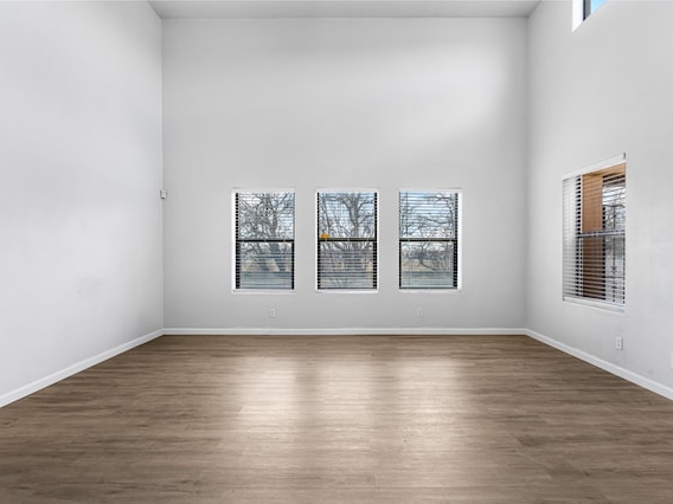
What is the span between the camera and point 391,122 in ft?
18.3

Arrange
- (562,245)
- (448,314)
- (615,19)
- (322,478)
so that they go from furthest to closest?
(448,314) → (562,245) → (615,19) → (322,478)

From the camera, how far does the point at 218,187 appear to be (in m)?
5.69

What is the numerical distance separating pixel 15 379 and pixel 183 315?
250cm

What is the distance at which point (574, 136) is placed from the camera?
14.9ft

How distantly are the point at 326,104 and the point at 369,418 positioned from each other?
428 centimetres

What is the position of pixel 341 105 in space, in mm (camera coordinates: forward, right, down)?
(5608, 77, -2023)

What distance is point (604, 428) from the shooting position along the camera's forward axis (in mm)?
2595

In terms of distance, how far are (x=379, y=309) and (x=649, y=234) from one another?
10.5ft

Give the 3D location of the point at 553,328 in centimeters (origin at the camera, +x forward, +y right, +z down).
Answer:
(493, 267, 94)

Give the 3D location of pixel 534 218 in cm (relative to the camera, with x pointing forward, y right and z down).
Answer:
(540, 267, -46)

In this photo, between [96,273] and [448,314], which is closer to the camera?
[96,273]

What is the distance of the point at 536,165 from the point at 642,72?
196cm

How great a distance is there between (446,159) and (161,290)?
4341mm

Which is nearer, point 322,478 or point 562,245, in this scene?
point 322,478

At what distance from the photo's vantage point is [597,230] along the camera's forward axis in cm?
426

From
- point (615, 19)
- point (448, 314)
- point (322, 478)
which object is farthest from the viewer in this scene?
point (448, 314)

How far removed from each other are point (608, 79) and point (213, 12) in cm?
485

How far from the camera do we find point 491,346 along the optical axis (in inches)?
194

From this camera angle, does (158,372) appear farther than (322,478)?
Yes

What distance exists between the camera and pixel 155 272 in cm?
551

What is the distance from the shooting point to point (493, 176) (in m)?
5.60

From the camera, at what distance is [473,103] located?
5.57 metres
